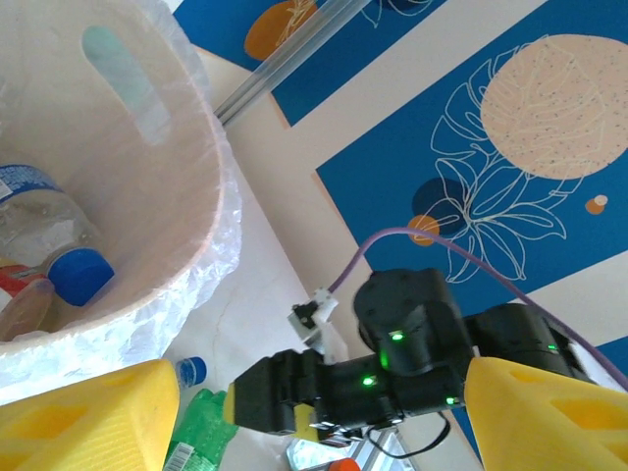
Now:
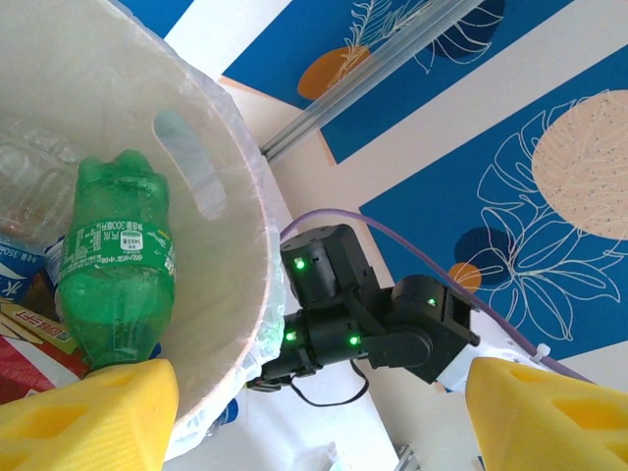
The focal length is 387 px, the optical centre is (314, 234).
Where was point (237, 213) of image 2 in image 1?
[184, 132]
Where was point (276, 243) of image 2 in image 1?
[227, 157]
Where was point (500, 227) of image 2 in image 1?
[454, 176]
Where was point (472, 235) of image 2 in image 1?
[428, 186]
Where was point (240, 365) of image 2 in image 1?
[196, 265]
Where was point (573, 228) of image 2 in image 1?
[521, 172]
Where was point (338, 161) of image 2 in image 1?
[291, 124]
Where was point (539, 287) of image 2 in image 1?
[493, 232]
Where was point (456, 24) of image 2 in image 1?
out of view
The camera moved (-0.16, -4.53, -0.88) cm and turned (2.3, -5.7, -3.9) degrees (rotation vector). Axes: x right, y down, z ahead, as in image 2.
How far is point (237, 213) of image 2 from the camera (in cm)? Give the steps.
Same point in image 1: (184, 132)
Lens distortion: small
With the camera's turn undone = (184, 132) rotated by (-2.3, 5.7, 3.9) degrees = (233, 144)
Shift in y = 144 - 213 = -69 px
Pixels from centre = 144 - 234 = -90 px
Depth = (focal length · move down - pixels from centre · move ahead) / shift = (387 · (-4.53) - (-90) · (-0.88)) / (-69) = (-1753.11 - 79.2) / (-69) = -1832.31 / (-69) = 26.6 cm
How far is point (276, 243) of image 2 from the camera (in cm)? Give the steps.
Same point in image 1: (227, 157)
Lens distortion: small
With the camera's turn undone = (227, 157) rotated by (-2.3, 5.7, 3.9) degrees = (272, 170)
Shift in y = 170 - 243 = -73 px
Pixels from centre = 170 - 234 = -64 px
Depth = (focal length · move down - pixels from centre · move ahead) / shift = (387 · (-4.53) - (-64) · (-0.88)) / (-73) = (-1753.11 - 56.32) / (-73) = -1809.43 / (-73) = 24.8 cm
